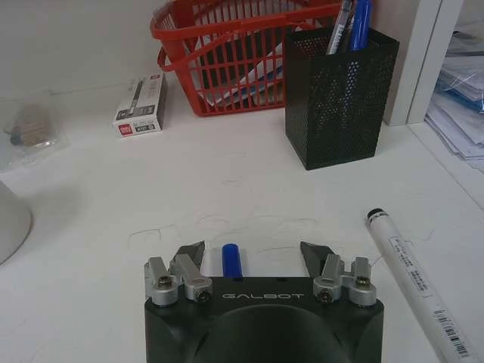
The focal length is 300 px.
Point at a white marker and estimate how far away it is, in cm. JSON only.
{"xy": [418, 281], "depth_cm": 18.3}
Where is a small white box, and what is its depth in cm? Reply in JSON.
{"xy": [141, 103], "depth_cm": 39.9}
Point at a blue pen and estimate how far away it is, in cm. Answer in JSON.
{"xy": [231, 259], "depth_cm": 21.1}
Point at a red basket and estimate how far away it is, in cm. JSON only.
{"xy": [227, 54], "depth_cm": 33.0}
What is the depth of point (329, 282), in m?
0.127
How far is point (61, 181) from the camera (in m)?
0.330
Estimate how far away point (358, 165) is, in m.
0.289
